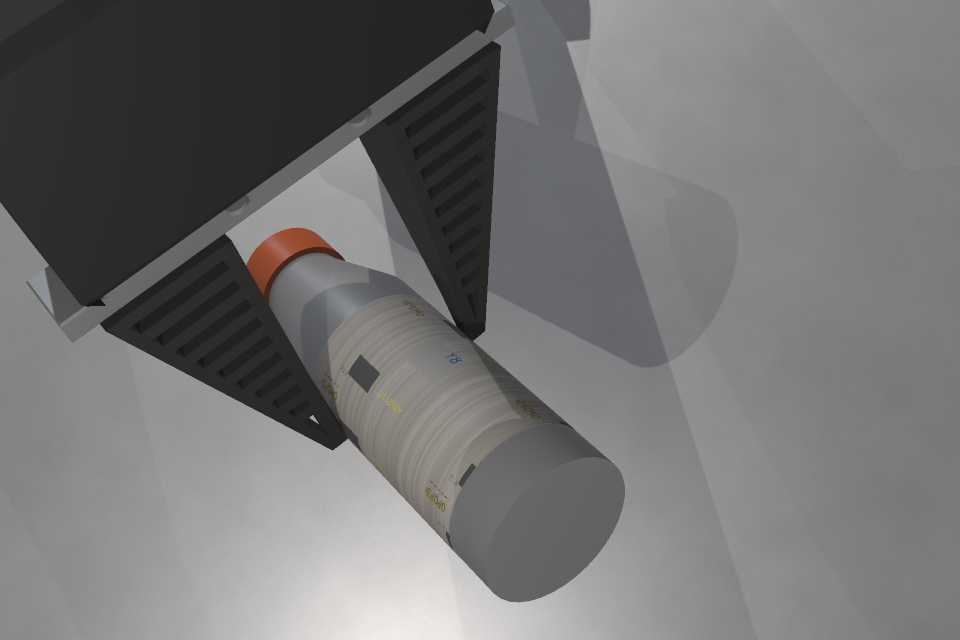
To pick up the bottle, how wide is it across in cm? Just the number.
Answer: 4.2
